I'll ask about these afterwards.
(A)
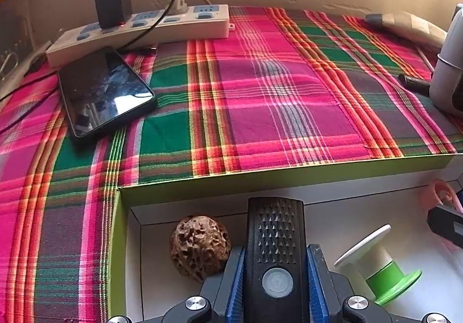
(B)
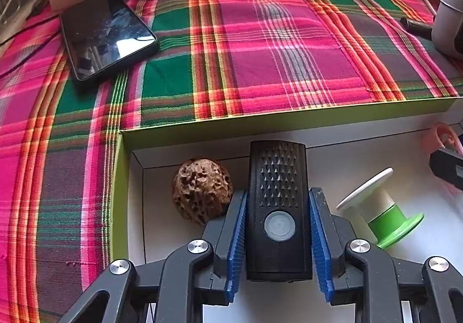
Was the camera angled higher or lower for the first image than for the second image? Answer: higher
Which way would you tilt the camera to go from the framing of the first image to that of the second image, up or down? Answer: down
